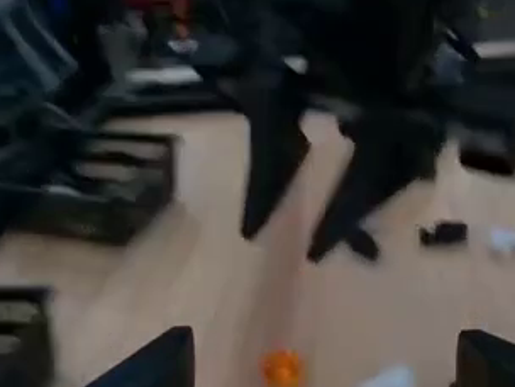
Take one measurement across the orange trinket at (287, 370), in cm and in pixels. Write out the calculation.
Real span ≈ 2.4 cm
Endpoints: (261, 370), (304, 370)
Span in pixels = 304 − 261 = 43 px
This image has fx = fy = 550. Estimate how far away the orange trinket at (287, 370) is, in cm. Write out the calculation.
Distance from the camera = focal length × real span ÷ span in pixels = 550 × 2.4 ÷ 43 = 30.7 cm
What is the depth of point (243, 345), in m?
0.337
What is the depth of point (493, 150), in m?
0.252
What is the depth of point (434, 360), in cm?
31.0
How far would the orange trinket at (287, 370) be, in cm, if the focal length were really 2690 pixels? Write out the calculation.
Distance from the camera = focal length × real span ÷ span in pixels = 2690 × 2.4 ÷ 43 = 150.1 cm
